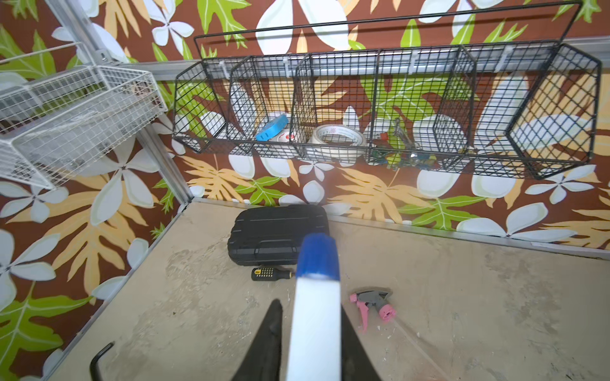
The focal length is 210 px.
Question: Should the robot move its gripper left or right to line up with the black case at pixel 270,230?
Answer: left

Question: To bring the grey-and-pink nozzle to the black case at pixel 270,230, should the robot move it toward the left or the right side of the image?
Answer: left

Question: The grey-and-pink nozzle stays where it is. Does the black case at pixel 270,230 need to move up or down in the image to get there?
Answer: down

